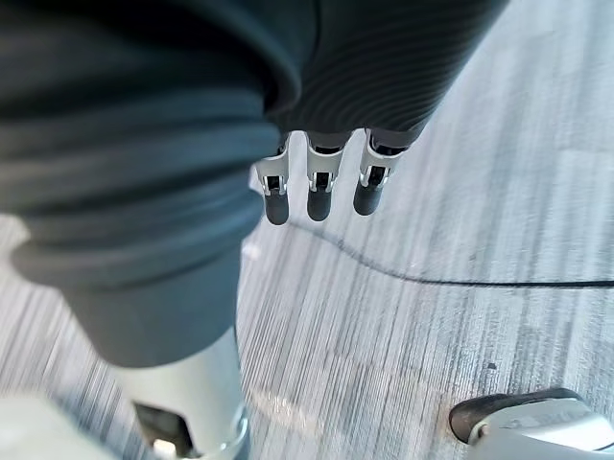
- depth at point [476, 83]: 58.5 cm.
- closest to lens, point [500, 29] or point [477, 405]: Point [477, 405].
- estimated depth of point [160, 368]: 6.4 cm.
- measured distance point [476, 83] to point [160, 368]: 73.6 cm.
